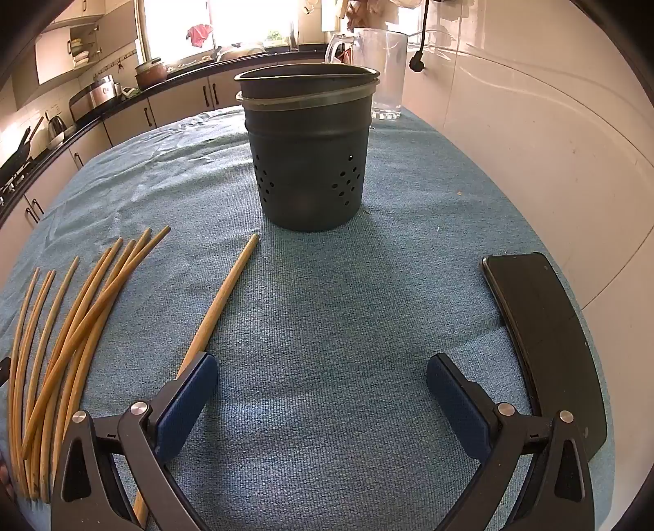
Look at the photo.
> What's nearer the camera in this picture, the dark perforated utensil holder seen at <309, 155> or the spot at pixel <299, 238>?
The dark perforated utensil holder seen at <309, 155>
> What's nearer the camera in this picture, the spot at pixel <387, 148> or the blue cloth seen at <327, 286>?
The blue cloth seen at <327, 286>
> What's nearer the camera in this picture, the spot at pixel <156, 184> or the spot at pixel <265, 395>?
The spot at pixel <265, 395>
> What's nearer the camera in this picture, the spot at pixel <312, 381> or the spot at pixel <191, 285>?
The spot at pixel <312, 381>
